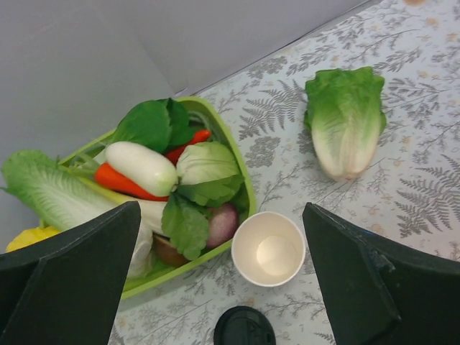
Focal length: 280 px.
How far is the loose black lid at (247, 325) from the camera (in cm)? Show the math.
Actual size ≈ 8.0 cm
Opposite edges: (215, 325), (271, 325)
Size in the image = 271 − 215 = 56 px
Depth = focal length × actual size ÷ size in the image = 280 × 8.0 ÷ 56 = 40.0 cm
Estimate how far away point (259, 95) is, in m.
0.547
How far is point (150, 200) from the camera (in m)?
0.418
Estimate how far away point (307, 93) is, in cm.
46.0
